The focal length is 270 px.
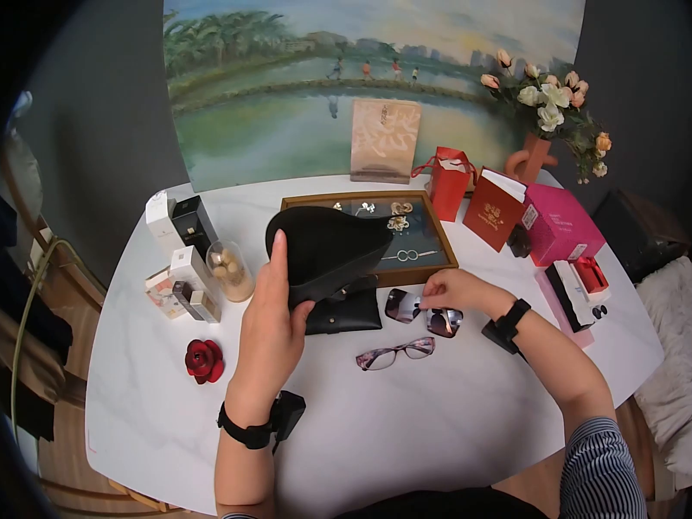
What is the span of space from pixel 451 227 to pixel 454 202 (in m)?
0.06

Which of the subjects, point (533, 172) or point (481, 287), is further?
point (533, 172)

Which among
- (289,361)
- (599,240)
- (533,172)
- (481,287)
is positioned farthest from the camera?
(533,172)

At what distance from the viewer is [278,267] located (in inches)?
9.17

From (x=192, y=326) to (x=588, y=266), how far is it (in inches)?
33.37

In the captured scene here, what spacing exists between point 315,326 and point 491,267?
0.40 m

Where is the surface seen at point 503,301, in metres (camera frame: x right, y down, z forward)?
(0.217, 0.057, 0.322)

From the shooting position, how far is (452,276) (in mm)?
396

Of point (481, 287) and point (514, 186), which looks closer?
point (481, 287)

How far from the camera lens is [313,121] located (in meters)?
0.63

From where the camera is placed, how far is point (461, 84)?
1.783ft

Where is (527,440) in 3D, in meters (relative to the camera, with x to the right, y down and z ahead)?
(0.285, 0.296, 0.283)

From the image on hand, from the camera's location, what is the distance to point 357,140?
0.64 meters

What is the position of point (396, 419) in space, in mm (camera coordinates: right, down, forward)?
(68, 236, 338)

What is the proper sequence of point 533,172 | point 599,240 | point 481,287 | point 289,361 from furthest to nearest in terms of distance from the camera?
1. point 533,172
2. point 599,240
3. point 481,287
4. point 289,361

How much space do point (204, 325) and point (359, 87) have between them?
63.9cm

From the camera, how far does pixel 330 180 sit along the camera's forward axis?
0.71 m

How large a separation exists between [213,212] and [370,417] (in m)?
0.63

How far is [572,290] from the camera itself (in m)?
0.41

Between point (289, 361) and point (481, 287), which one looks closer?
point (289, 361)

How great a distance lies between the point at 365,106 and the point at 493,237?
17.33 inches

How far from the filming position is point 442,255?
0.52 meters

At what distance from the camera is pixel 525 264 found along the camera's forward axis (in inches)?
21.01
